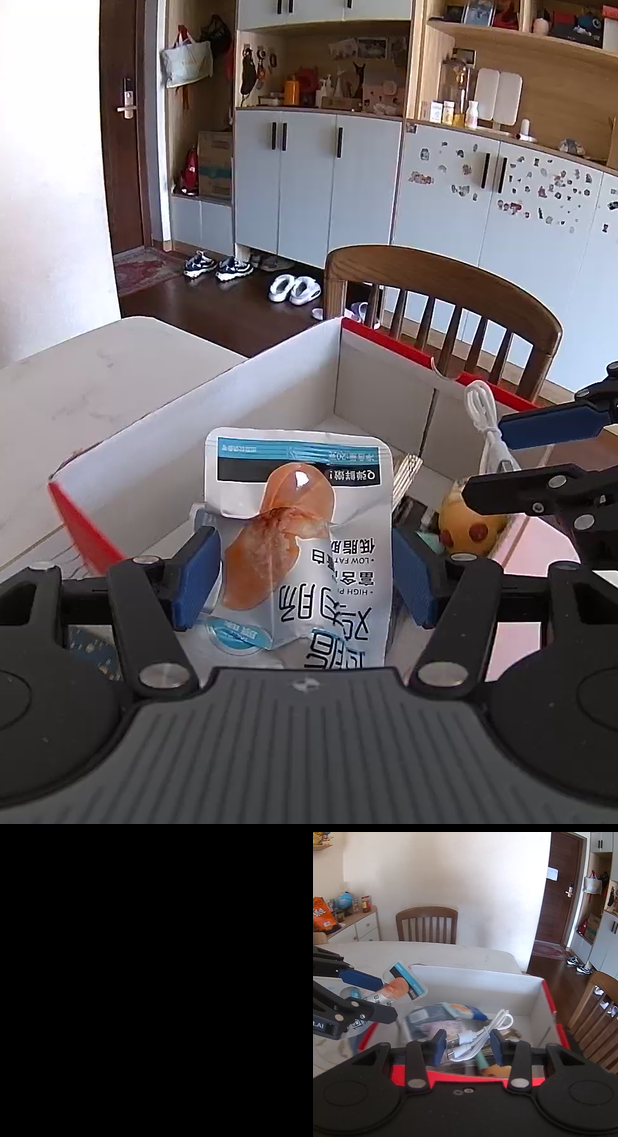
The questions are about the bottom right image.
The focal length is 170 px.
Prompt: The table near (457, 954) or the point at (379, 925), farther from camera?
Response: I think the point at (379, 925).

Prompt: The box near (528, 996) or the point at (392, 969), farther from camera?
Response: I think the box near (528, 996).

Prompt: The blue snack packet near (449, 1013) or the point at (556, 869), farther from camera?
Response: I think the point at (556, 869).

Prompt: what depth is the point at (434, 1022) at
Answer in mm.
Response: The camera is 286 millimetres from the point at (434, 1022).

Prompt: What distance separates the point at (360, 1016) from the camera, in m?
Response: 0.128 metres, roughly.

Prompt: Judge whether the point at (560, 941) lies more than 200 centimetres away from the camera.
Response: Yes

